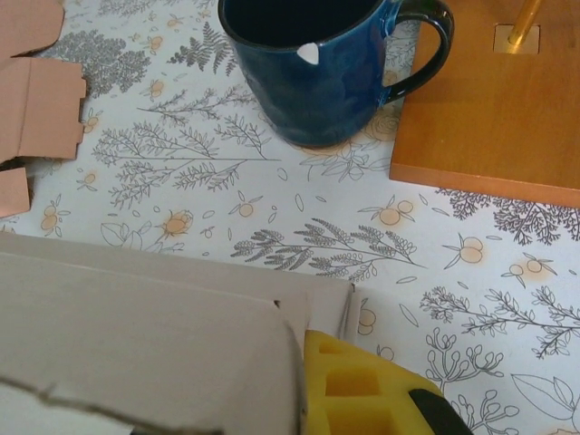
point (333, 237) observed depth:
21.0 centimeters
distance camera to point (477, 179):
19.3 centimeters
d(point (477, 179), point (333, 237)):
8.6 centimeters
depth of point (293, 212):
22.2 centimeters
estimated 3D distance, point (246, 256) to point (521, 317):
15.0 centimeters
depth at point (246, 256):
21.6 centimeters
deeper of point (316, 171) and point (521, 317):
point (316, 171)
